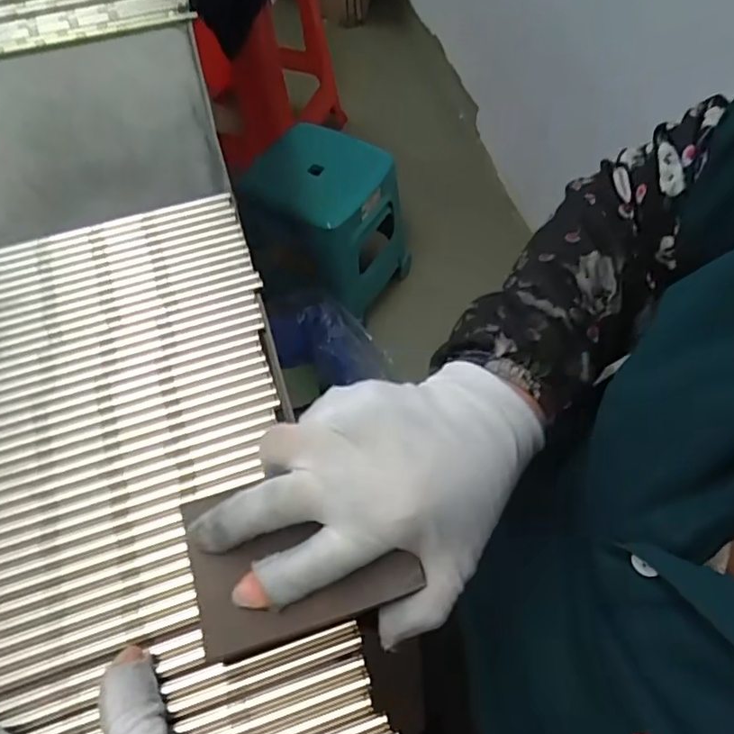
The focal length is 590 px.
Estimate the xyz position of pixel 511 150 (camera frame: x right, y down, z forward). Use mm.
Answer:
(322, -477, 1319)

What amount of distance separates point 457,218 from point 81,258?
1.251m

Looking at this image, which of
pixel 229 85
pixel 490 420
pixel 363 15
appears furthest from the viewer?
pixel 363 15

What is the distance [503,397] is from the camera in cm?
26.7

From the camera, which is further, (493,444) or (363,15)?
(363,15)

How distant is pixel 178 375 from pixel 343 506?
0.157 m

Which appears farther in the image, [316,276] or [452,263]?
[452,263]

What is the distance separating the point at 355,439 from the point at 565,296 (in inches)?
5.36

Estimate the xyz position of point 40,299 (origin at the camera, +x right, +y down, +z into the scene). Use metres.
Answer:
(-0.205, -0.042, 0.377)

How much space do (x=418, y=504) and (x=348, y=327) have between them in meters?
0.937

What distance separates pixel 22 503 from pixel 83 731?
0.116m

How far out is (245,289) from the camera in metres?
0.370

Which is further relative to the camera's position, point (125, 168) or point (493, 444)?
point (125, 168)

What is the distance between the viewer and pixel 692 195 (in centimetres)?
26.5

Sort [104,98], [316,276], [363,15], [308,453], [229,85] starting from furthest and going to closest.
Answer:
[363,15] > [229,85] > [316,276] > [104,98] > [308,453]

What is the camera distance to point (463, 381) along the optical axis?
27.6 cm

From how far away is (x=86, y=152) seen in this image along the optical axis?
17.66 inches

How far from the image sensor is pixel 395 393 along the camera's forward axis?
260mm

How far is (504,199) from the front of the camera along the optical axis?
154.8 cm

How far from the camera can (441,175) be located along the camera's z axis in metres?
1.510

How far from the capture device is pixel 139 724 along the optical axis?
0.742 feet

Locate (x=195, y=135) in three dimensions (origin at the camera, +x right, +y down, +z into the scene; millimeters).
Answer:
(-130, -176, 461)

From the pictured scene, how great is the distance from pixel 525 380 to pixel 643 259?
0.312 feet
